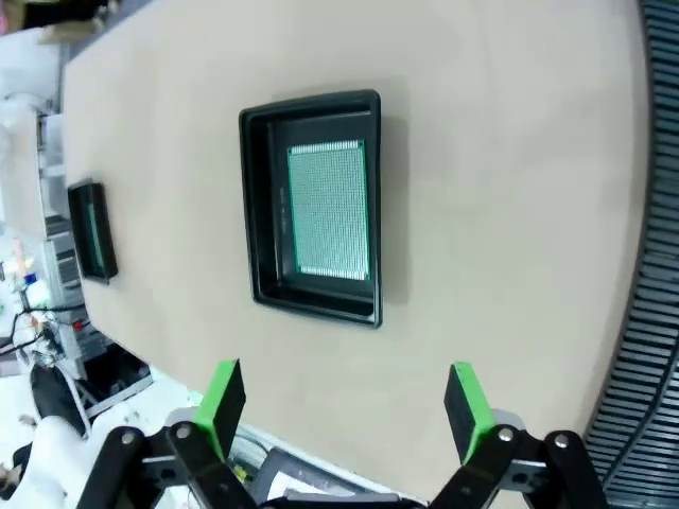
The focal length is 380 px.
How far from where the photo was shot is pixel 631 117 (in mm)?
188

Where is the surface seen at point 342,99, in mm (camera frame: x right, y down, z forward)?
(3, -126, 269)

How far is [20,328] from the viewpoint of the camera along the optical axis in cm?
171.5

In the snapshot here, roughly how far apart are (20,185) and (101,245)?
148.2cm

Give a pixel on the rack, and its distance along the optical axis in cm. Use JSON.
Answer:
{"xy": [642, 319], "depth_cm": 20.2}

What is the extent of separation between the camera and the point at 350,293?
345 millimetres

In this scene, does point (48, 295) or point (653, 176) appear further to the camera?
point (48, 295)

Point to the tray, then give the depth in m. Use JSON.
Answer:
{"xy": [318, 296], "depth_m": 0.355}

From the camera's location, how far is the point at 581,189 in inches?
8.75

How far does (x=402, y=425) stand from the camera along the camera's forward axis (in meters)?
0.355

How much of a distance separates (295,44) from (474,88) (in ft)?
0.556

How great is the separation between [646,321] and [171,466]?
0.284 m

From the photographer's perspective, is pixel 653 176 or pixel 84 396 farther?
pixel 84 396

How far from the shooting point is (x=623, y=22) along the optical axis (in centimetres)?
16.8

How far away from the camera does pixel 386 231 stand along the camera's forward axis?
0.312 metres

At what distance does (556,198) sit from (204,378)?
1.660 ft

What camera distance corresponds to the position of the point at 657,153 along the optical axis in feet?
0.564

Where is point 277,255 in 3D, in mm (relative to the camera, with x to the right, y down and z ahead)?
(-61, -10, 374)
